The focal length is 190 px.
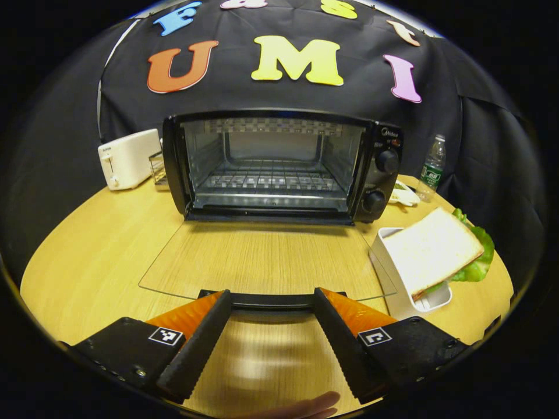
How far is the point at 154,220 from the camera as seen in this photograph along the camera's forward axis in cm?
27.6

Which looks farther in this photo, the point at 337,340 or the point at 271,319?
the point at 271,319

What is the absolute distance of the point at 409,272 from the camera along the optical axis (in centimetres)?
18.9

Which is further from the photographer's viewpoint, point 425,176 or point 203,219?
point 425,176

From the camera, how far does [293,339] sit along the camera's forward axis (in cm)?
13.0

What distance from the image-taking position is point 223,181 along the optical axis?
1.021ft

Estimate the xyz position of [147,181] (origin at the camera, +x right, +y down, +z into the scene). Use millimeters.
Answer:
(-365, -89, 415)

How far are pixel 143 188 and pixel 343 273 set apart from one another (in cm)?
48.2

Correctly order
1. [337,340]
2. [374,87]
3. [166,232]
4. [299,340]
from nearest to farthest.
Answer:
[337,340] < [299,340] < [166,232] < [374,87]

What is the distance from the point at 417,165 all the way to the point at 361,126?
654mm

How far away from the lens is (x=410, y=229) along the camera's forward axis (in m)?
0.215

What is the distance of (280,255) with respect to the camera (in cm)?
22.8

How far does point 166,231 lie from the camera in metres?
0.253

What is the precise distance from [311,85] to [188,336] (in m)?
0.713

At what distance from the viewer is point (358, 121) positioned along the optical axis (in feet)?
0.646

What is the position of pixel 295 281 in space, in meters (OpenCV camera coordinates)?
(0.018, 0.091, 0.191)

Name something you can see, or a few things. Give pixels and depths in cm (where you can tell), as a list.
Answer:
- counter [91, 262]
- wire rack [269, 179]
- white tray [397, 279]: 14.9 cm

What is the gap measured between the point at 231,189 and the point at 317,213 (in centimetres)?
13.9
